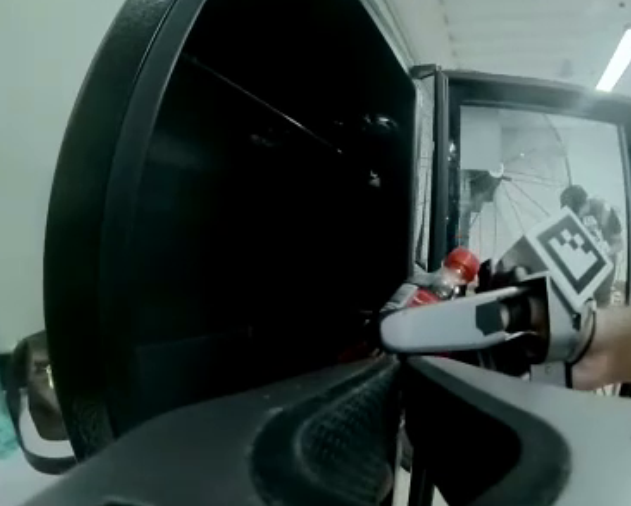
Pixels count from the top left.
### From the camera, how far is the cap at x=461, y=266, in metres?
0.184 metres

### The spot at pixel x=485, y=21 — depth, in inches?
59.9 inches

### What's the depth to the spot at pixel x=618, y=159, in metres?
0.224 metres

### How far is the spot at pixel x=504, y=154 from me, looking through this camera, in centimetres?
32.0 centimetres

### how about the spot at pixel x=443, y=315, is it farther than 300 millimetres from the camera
No

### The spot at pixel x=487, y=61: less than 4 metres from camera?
Yes

